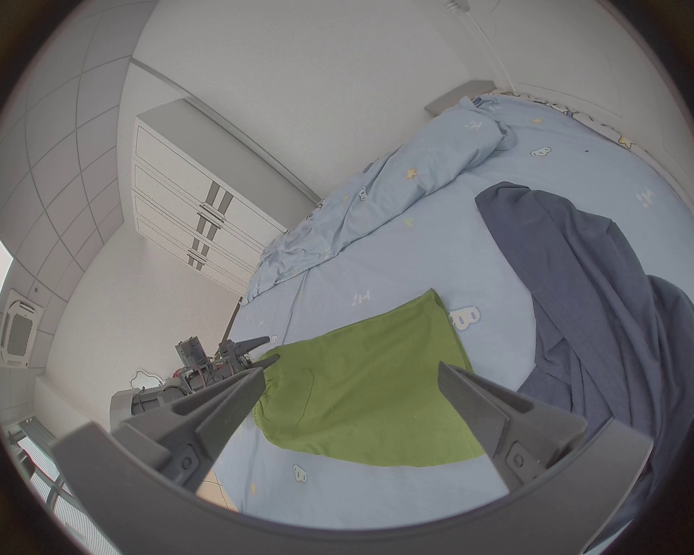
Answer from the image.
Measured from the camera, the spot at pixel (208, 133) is 1006 mm away.
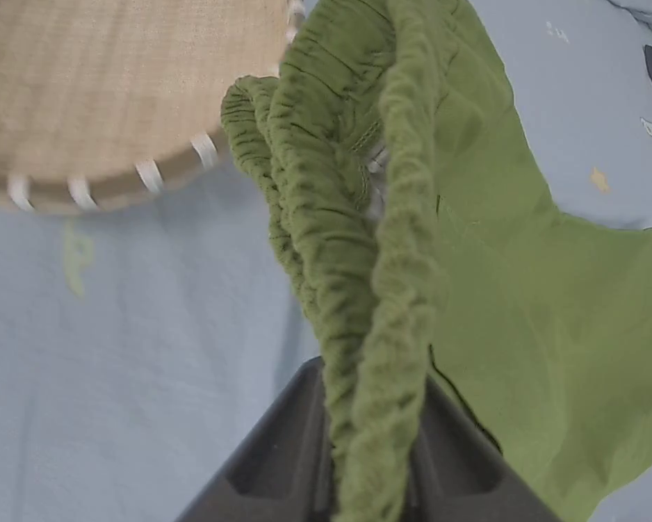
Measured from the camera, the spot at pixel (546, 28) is 383 mm away.
